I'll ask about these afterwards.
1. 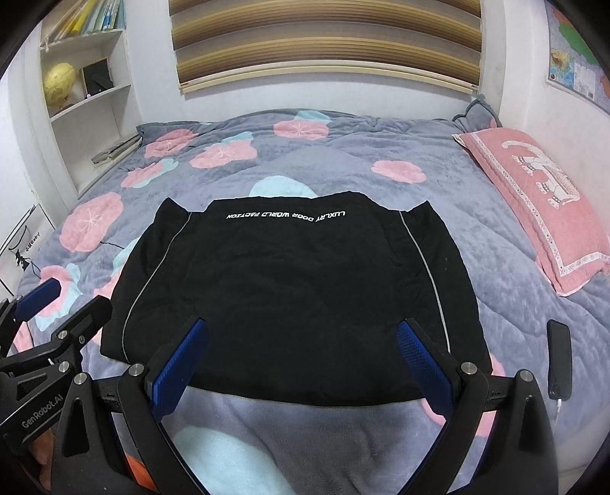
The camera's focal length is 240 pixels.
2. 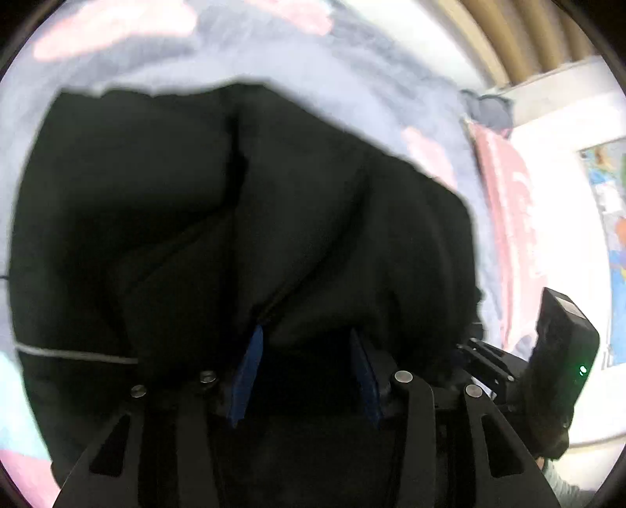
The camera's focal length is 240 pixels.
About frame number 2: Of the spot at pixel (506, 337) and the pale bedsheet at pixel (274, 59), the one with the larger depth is the spot at pixel (506, 337).
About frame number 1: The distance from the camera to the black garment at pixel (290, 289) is 9.8 inches.
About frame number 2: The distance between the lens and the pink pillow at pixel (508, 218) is 20.0 inches.
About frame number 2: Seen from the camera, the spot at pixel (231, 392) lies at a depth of 2.8 inches.
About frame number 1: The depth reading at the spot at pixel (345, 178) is 22.1 inches.
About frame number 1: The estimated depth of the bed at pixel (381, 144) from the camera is 27.8 inches.
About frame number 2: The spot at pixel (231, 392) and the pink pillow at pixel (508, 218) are 29.9 inches apart.
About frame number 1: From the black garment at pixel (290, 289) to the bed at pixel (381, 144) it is 26.5 inches.
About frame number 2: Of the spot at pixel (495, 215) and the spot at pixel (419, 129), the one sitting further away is the spot at pixel (495, 215).
